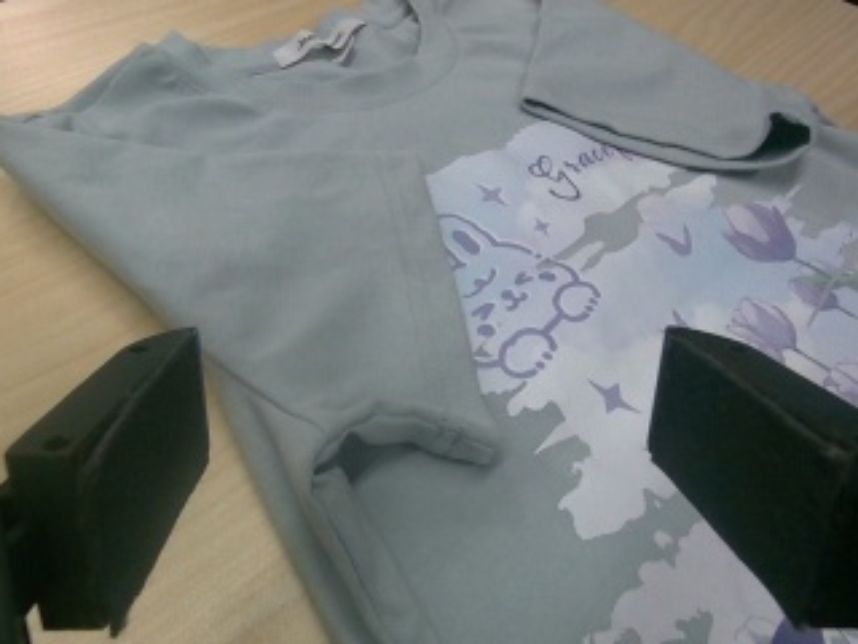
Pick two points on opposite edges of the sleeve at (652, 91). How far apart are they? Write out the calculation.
True span ≈ 13.7 cm
Edge pixels: (537, 46), (802, 150)
Apparent span = √((802 - 537)² + (150 - 46)²) = 285 px
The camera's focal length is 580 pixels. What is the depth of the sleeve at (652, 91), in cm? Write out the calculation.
Depth = focal length · true span / apparent span = 580 · 13.7 / 285 = 27.9 cm
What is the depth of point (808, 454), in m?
0.066
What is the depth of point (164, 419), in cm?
8.3
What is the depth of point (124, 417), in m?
0.072
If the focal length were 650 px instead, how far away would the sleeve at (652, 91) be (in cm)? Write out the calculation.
Depth = focal length · true span / apparent span = 650 · 13.7 / 285 = 31.2 cm
